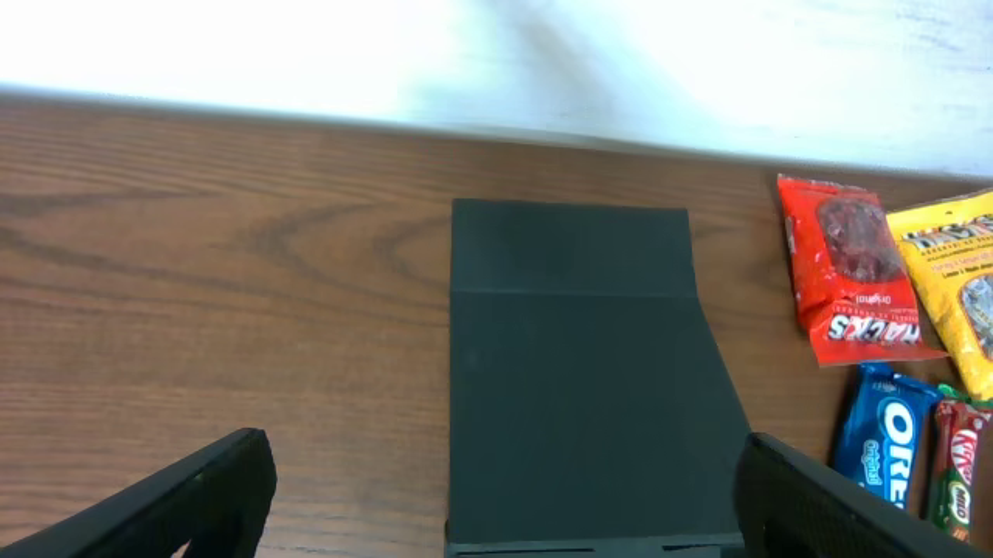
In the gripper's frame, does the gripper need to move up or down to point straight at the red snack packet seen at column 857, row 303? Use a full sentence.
To aim directly at the red snack packet seen at column 857, row 303, the end effector must shift, in its own frame, down.
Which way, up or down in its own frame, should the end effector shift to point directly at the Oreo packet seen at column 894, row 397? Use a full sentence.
To aim directly at the Oreo packet seen at column 894, row 397, the end effector must shift, in its own frame, down.
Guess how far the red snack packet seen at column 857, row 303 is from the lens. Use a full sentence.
Seen from the camera, the red snack packet seen at column 857, row 303 lies at a depth of 39.4 centimetres.
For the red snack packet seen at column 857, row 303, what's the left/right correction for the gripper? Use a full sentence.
Measured sideways from the fingers, the position of the red snack packet seen at column 857, row 303 is 28.1 centimetres to the right.
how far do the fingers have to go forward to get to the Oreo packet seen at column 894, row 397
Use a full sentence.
The gripper's remaining advance to be level with the Oreo packet seen at column 894, row 397 is 23.0 centimetres.
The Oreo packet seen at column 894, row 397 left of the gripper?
nope
